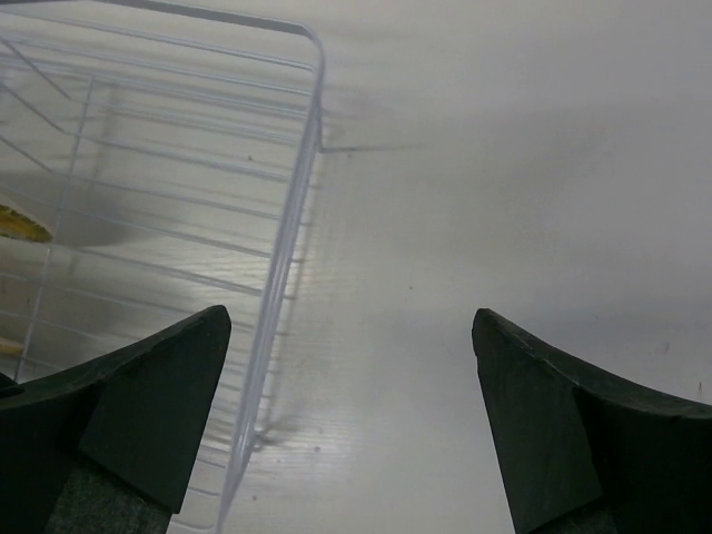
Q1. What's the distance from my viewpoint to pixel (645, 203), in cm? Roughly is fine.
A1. 33 cm

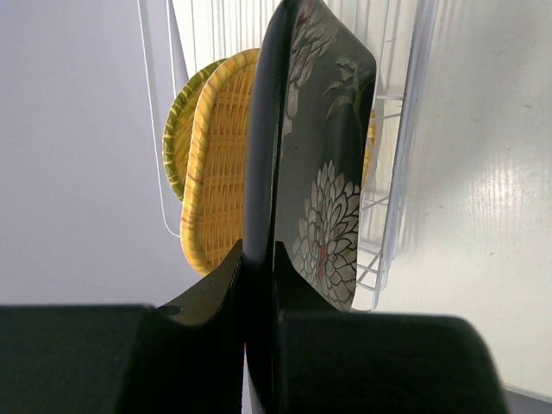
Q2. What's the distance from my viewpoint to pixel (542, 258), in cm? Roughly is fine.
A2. 30 cm

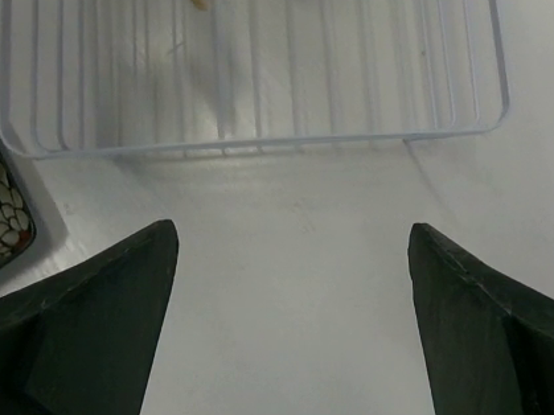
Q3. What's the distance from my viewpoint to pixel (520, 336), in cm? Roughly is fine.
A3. 7 cm

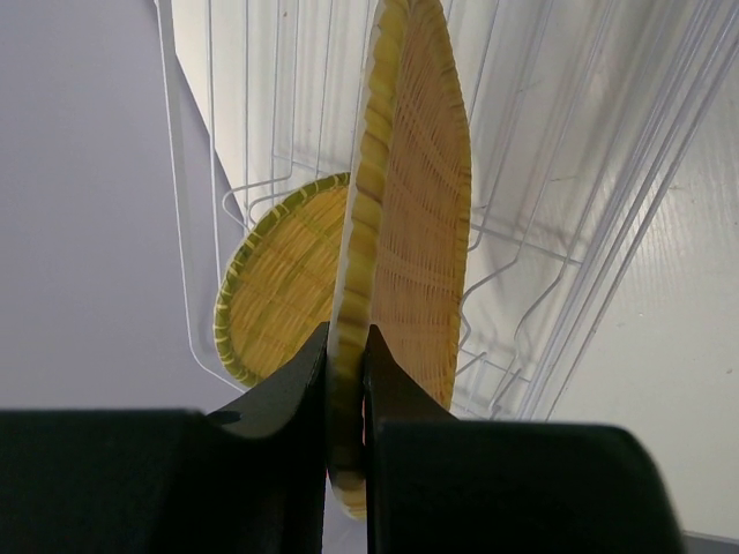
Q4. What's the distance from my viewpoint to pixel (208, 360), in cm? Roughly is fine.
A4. 45 cm

